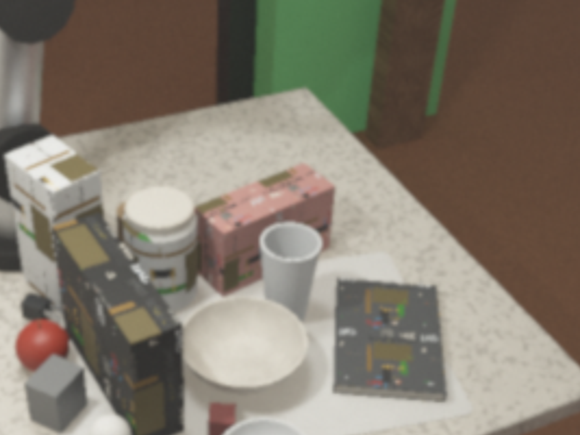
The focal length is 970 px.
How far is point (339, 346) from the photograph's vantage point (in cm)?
111.6

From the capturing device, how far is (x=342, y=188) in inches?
55.00

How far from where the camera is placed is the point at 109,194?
1.35 meters

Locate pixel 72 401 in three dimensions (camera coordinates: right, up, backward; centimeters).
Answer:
(-22.9, -19.2, -100.8)

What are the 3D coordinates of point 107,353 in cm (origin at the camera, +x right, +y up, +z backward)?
(-18.8, -13.9, -98.7)

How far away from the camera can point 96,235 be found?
3.372 ft

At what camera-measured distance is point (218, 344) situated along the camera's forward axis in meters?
1.12

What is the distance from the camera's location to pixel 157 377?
3.115ft

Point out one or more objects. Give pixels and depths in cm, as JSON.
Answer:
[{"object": "book", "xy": [387, 340], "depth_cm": 112.9}, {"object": "cup", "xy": [290, 275], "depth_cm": 109.8}, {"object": "jar", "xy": [164, 242], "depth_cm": 109.2}]

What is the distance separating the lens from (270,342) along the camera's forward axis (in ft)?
3.68

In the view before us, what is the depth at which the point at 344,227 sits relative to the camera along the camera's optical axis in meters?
1.32
